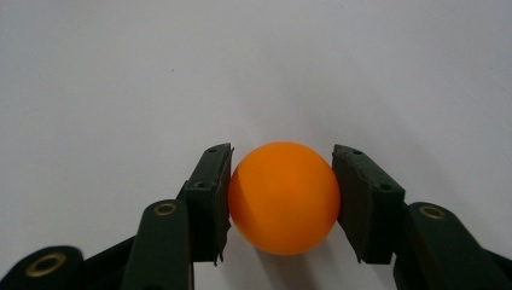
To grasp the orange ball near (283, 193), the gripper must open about 4 centimetres.
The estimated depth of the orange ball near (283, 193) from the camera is 8 centimetres.
